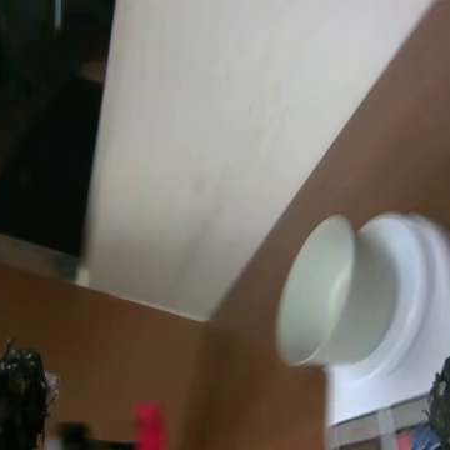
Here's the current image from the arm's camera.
Query: Is the scale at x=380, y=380 left or right of the robot hand? Answer in JSON.
Result: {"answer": "right"}
Query: what depth is the scale at
[cm] Answer in JSON.
Result: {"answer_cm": 29.7}
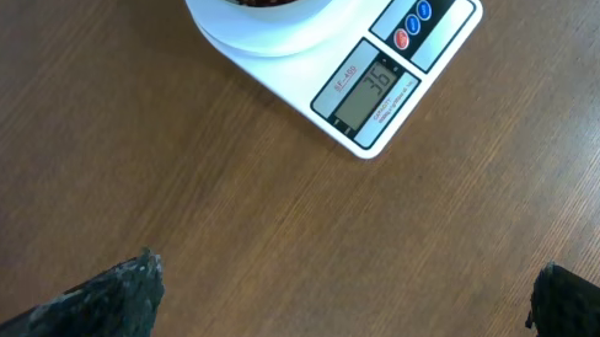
Query: Is the blue MODE button at x=422, y=7 left or right of the robot hand? Answer in JSON.
Result: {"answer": "right"}
Query: what depth is the scale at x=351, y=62 at
[cm] Answer in JSON.
Result: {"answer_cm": 30.1}
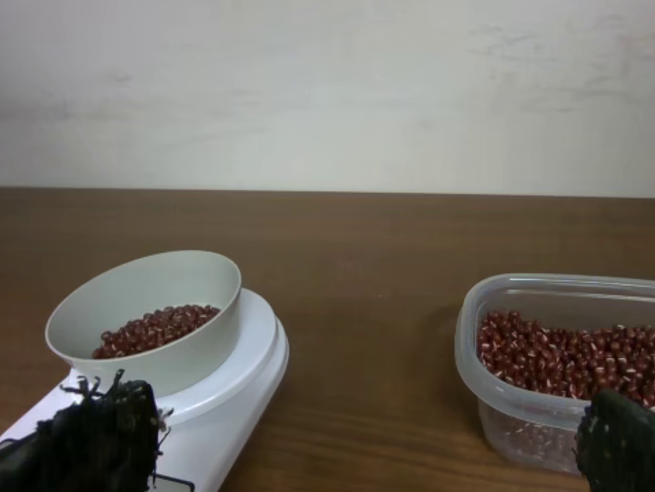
Query: Is the bowl at x=175, y=279 left or right of the robot hand? Answer in JSON.
Result: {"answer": "left"}
Query: what depth is the bowl at x=175, y=279 at
[cm] Answer in JSON.
Result: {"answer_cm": 34.4}
